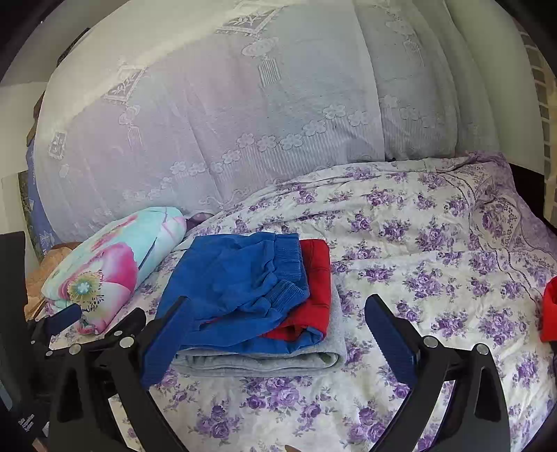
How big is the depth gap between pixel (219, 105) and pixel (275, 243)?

Looks like 21.1 cm.

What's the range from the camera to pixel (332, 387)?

About 18.5 cm from the camera.

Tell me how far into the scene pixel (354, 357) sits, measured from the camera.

Estimated at 21.4 cm.

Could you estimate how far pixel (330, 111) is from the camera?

It's 41.3 cm away.

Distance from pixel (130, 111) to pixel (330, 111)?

approx 59.4 cm

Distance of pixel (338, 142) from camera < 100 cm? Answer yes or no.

Yes

